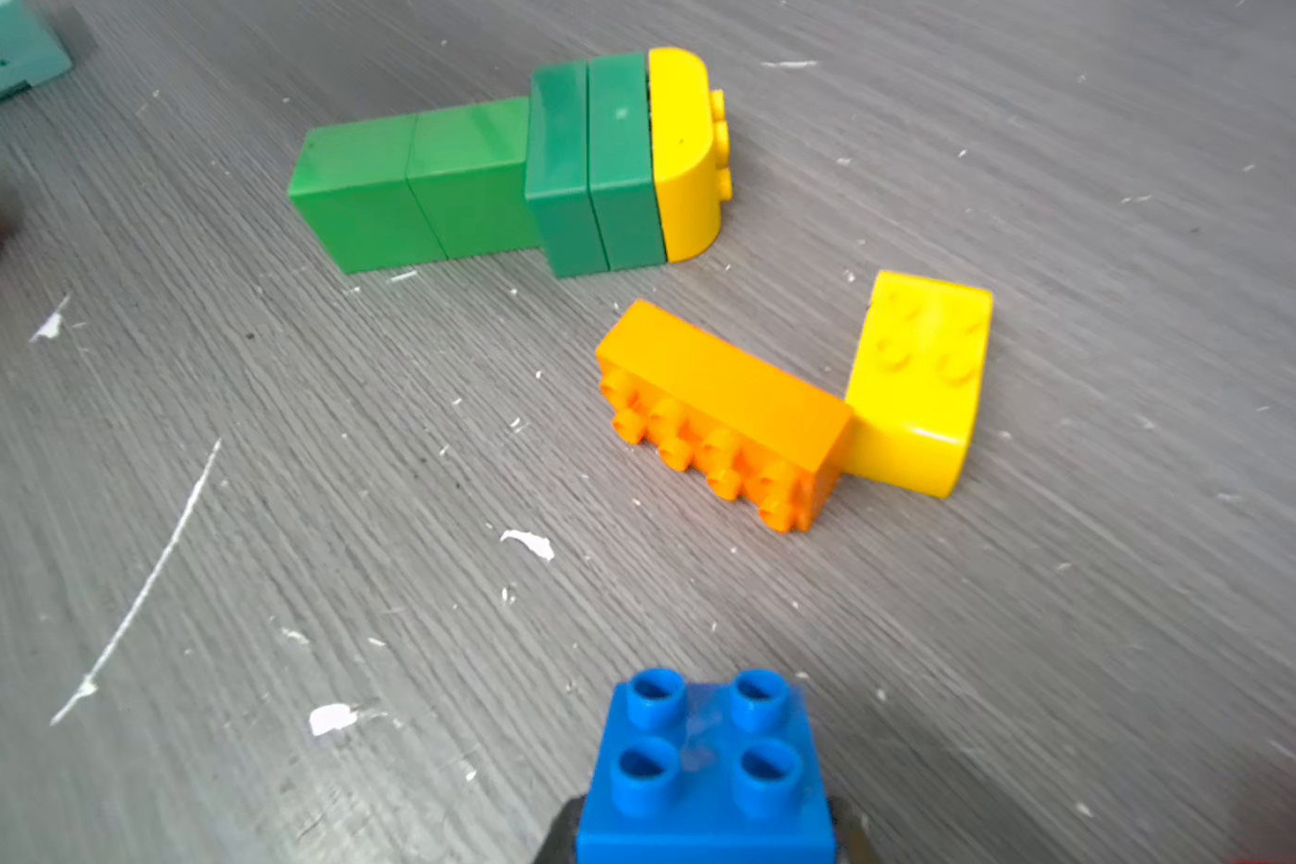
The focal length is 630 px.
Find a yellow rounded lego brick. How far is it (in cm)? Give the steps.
Location: (691, 135)
Opposite edges: (686, 50), (695, 255)
Size in pixels = √((695 - 686)² + (255 - 50)²) = 205 px
Physical size ≈ 6.5 cm
Depth = focal length · physical size / size in pixels = 630 · 6.5 / 205 = 20.0 cm
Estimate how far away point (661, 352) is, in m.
0.156
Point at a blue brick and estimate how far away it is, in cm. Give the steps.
Location: (703, 841)
Opposite edges: (577, 846), (835, 846)
Size in pixels = 835 - 577 = 258 px
Physical size ≈ 3.1 cm
Depth = focal length · physical size / size in pixels = 630 · 3.1 / 258 = 7.6 cm
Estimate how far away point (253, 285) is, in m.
0.227
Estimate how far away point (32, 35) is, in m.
0.296
